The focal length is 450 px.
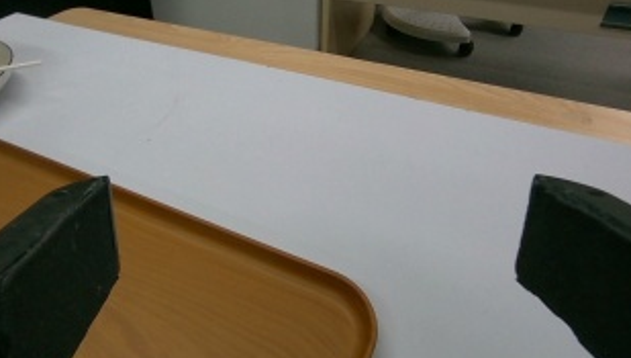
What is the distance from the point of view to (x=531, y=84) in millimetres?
1567

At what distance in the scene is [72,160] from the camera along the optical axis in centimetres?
33.3

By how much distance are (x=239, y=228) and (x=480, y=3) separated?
4.009ft

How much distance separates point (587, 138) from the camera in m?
0.376

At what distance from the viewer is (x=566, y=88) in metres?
1.554

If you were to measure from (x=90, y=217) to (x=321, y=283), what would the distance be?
0.602 ft

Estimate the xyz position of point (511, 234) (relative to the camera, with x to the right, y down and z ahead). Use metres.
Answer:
(0.122, 0.034, 0.291)

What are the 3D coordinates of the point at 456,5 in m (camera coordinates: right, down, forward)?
(0.400, -0.498, 1.292)

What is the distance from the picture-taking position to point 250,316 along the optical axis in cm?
23.5

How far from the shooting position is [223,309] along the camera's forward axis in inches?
9.34

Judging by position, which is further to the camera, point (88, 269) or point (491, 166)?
point (491, 166)

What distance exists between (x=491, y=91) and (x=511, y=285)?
0.253m

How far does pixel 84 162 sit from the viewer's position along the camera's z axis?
1.089ft

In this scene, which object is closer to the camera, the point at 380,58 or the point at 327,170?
the point at 327,170

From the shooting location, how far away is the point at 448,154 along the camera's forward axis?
35.2 cm

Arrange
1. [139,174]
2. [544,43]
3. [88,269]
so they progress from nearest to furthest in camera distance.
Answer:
[88,269] < [139,174] < [544,43]

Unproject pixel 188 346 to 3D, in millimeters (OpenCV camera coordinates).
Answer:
(-64, 84, 220)

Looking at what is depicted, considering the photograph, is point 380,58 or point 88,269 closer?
point 88,269

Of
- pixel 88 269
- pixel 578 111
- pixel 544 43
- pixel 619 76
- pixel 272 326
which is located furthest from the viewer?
pixel 544 43

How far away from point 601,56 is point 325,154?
1.814 m

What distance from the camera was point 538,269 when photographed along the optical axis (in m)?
0.091

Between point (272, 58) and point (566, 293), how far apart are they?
45.5 cm

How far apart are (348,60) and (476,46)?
1.486 m
